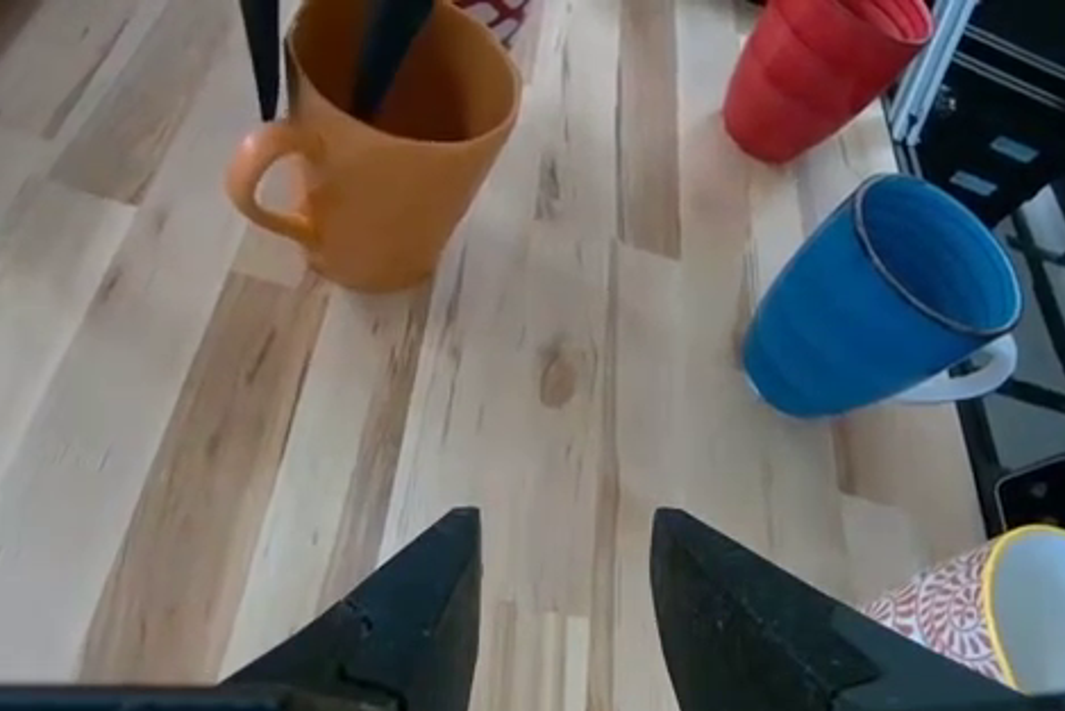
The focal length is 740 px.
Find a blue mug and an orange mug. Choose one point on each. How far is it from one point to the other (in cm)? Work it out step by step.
Blue mug: pixel (895, 298), depth ~ 29.6 cm
Orange mug: pixel (396, 169), depth ~ 26.1 cm
Offset in the image plane ~ 20.1 cm
Depth offset = 29.6 - 26.1 = 3.5 cm
Straight-line distance = sqrt(offset in the image plane**2 + depth offset**2) = sqrt(20.1**2 + 3.5**2) = 20.4 cm
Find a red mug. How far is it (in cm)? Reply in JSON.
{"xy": [829, 48], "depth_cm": 41.1}
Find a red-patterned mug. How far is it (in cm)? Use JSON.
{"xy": [1032, 609], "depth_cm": 25.4}
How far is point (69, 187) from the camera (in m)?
0.31
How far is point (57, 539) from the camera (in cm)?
24.6
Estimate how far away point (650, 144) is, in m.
0.46
